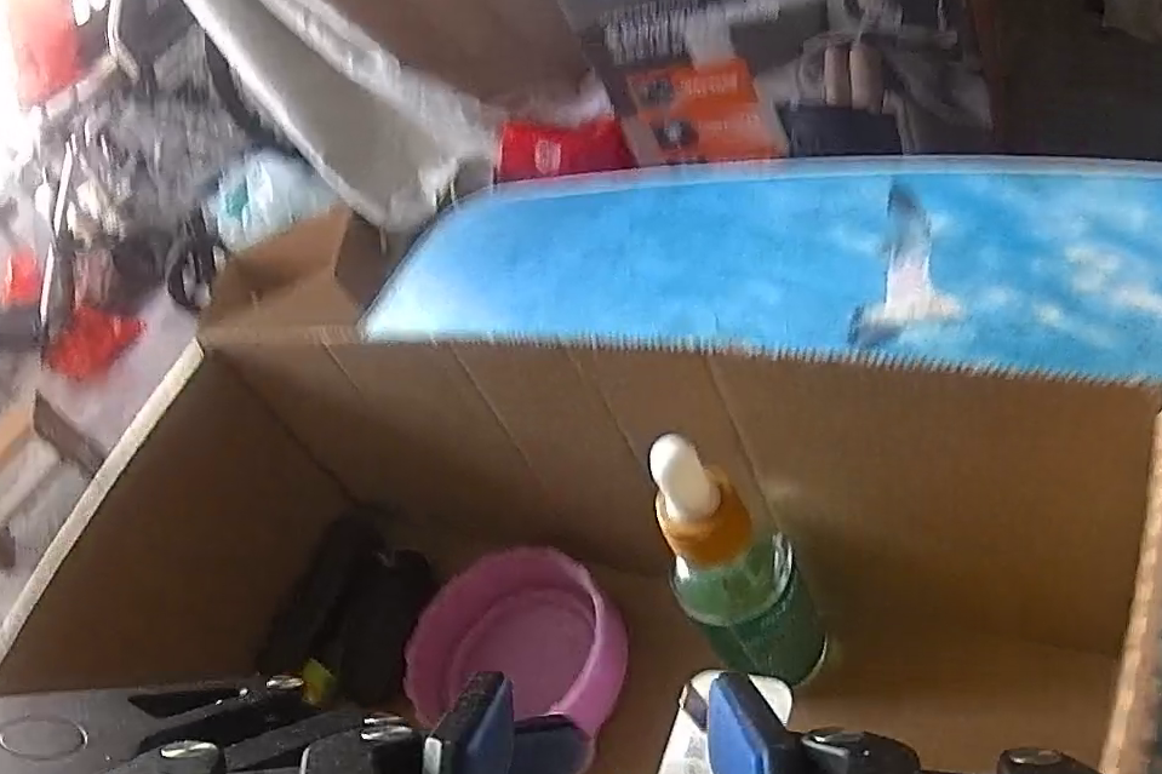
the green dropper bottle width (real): 3.1 cm
